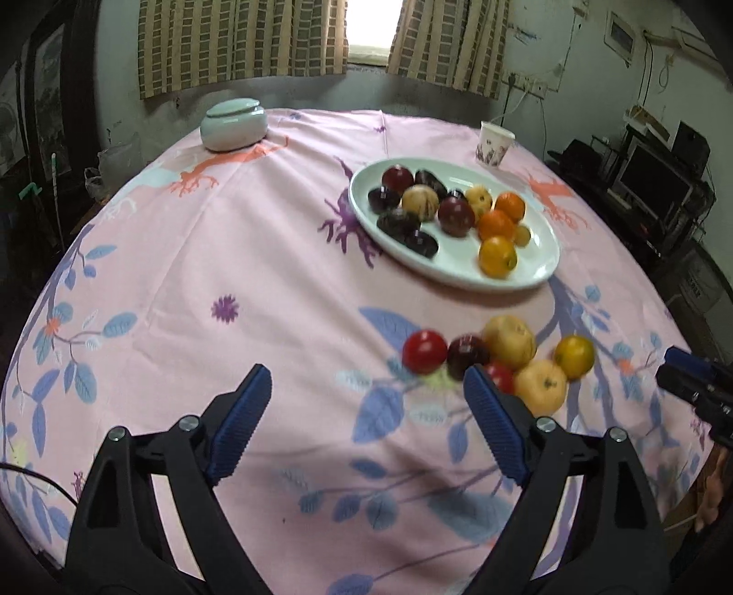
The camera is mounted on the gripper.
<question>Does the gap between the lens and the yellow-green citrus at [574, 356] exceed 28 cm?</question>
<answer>no</answer>
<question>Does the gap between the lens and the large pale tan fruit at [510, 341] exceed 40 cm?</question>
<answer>no</answer>
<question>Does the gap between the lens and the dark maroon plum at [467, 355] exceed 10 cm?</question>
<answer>yes</answer>
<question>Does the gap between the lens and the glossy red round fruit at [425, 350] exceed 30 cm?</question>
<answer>no</answer>
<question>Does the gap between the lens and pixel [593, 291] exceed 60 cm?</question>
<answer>no</answer>
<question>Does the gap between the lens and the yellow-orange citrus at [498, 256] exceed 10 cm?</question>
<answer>yes</answer>
